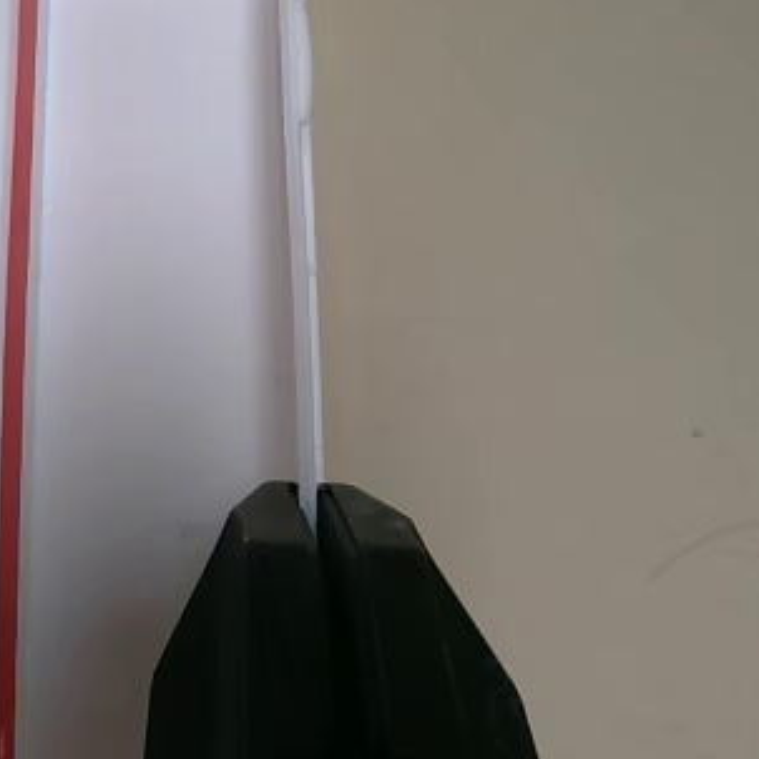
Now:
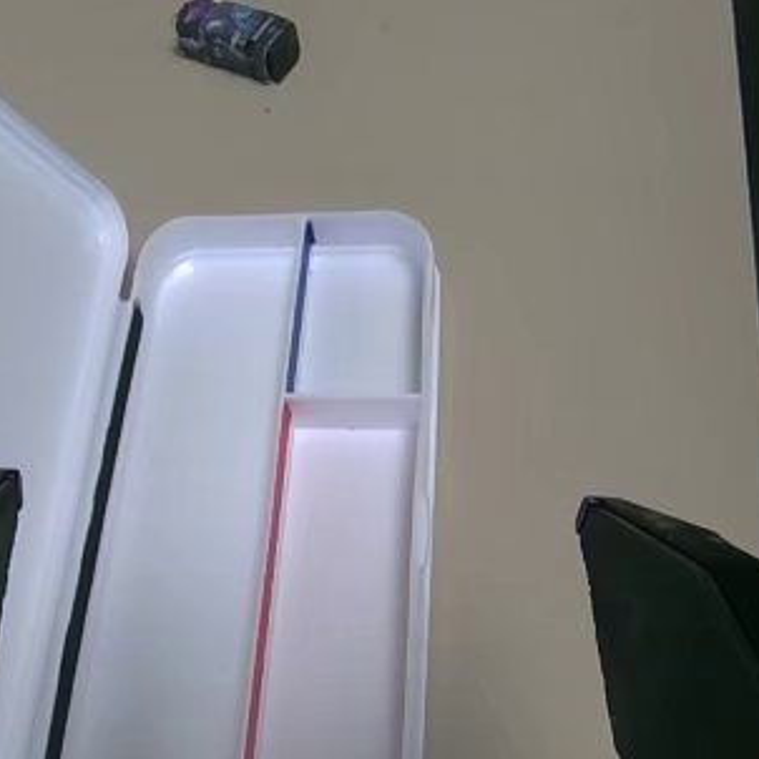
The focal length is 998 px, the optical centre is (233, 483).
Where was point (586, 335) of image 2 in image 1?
out of view
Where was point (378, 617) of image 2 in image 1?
[229, 237]
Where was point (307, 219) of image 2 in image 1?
out of view
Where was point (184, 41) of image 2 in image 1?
out of view
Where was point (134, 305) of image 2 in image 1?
out of view
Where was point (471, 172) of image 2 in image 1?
out of view
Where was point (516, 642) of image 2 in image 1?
[463, 255]
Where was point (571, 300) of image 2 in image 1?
out of view
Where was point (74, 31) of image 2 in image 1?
out of view
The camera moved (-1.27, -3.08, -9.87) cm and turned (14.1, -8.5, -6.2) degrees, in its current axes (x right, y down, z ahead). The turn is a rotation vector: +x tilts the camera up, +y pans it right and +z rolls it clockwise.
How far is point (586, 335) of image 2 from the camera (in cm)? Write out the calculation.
Same point in image 1: out of view, so can't triangulate
Estimated depth ≈ 26.7 cm
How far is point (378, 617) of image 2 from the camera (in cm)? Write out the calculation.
Same point in image 1: (229, 237)
Lens distortion: small
Without the rotation = (229, 237) rotated by (-14.1, 8.5, 6.2) degrees = (390, 495)
Shift in y = 495 - 617 = -122 px
Pixels from centre = 495 - 483 = 12 px
Depth = (focal length · move down - pixels from centre · move ahead) / shift = (998 · (-3.08) - 12 · (-9.87)) / (-122) = (-3073.84 - (-118.44)) / (-122) = -2955.4 / (-122) = 24.2 cm
